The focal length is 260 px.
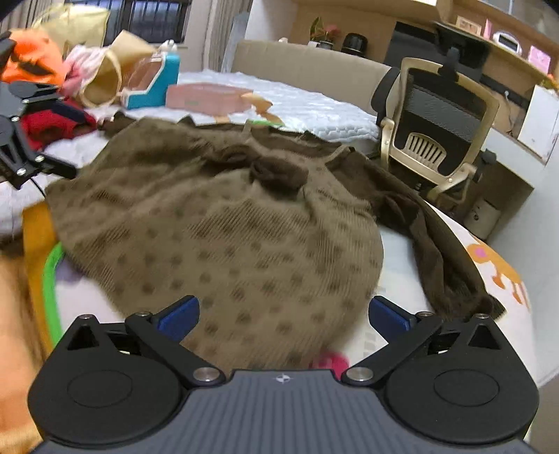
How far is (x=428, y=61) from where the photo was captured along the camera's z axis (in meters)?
0.75

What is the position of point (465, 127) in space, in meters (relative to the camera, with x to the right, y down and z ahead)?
(0.755, -0.458, 0.821)

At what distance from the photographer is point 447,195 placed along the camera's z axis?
975 mm

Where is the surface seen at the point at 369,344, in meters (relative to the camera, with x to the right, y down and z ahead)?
(0.066, 0.083, 0.182)

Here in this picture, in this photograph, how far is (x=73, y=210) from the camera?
216mm

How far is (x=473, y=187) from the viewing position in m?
1.50

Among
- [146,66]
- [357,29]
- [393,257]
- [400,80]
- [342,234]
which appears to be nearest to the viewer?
[342,234]

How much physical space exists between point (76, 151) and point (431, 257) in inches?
22.55

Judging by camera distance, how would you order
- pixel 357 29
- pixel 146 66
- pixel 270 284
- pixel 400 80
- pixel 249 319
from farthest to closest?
pixel 357 29 > pixel 400 80 > pixel 146 66 > pixel 270 284 > pixel 249 319

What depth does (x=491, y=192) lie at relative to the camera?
55.61 inches

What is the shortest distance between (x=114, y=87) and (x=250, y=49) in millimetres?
1577

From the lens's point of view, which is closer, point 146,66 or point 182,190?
point 182,190

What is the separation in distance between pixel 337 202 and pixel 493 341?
23.3 centimetres

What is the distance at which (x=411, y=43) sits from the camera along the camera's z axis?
132.7cm

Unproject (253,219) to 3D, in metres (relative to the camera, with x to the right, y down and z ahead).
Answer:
(-0.030, -0.017, 0.248)

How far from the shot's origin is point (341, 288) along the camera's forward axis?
0.20 metres

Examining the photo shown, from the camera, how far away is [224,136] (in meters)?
0.34

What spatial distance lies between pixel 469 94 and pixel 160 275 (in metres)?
1.14

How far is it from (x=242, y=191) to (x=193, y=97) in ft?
1.66

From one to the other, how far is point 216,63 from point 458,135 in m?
2.62

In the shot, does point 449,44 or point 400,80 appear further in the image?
point 400,80

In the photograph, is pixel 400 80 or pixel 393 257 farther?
pixel 400 80

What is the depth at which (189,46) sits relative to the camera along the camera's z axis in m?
2.15
